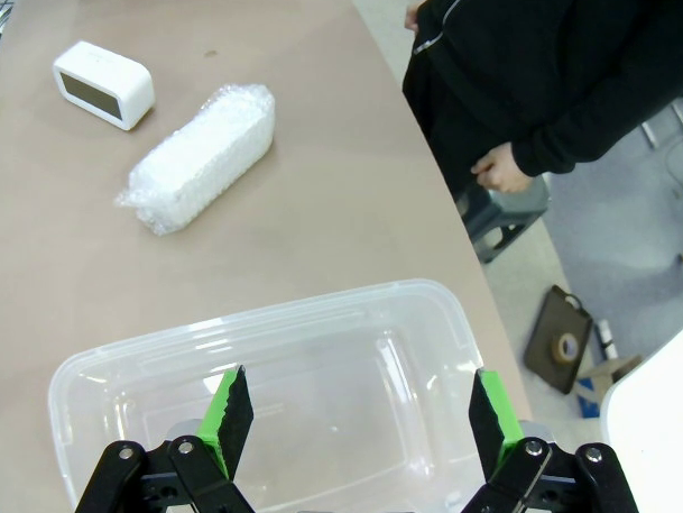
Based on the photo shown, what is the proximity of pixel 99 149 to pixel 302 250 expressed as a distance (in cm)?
26.7

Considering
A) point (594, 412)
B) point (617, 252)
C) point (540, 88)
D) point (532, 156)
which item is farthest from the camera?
point (617, 252)

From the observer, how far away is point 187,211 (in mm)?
365

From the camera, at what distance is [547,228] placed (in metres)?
1.693

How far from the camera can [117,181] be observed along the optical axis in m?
0.393

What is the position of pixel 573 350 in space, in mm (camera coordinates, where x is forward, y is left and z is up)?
(1451, -954, -384)

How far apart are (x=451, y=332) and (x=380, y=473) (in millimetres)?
160

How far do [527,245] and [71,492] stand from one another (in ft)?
5.643

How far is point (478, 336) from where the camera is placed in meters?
0.427

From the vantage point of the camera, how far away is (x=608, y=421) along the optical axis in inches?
17.20

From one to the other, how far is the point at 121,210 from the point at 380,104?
0.343 metres

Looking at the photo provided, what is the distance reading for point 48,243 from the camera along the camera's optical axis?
35.3 centimetres

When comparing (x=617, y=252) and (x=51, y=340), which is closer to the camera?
(x=51, y=340)

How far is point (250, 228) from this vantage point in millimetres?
410

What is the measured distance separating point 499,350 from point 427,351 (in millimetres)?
117

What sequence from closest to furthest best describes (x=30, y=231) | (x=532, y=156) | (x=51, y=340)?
(x=51, y=340), (x=30, y=231), (x=532, y=156)

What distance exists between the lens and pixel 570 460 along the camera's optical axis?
0.272ft

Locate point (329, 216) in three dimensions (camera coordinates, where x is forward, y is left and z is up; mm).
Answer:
(434, 13, 43)

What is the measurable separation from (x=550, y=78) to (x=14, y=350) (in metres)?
0.729

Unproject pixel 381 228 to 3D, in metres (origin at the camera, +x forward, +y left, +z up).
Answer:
(0.443, -0.044, 0.031)

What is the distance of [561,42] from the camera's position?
1.435 feet

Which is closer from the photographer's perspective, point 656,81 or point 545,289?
point 656,81

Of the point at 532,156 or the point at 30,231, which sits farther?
the point at 532,156
